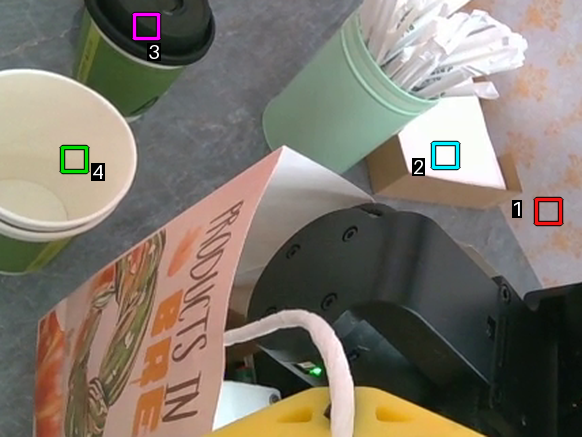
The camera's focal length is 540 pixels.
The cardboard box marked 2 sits 61.5 centimeters from the camera.
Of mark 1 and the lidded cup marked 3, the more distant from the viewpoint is mark 1.
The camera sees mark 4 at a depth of 34.2 centimeters.
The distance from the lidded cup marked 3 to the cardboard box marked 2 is 38.2 centimeters.
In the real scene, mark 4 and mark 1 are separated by 63.8 centimeters, point to point.
